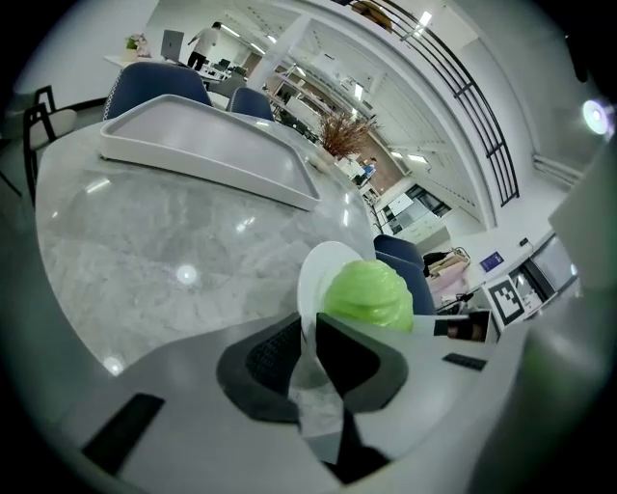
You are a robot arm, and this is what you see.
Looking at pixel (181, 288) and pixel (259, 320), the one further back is pixel (259, 320).
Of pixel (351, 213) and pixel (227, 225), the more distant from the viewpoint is pixel (351, 213).
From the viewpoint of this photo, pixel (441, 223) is 276.4 cm away.
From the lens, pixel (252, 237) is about 18.1 cm away.
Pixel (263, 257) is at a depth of 17.8 cm.
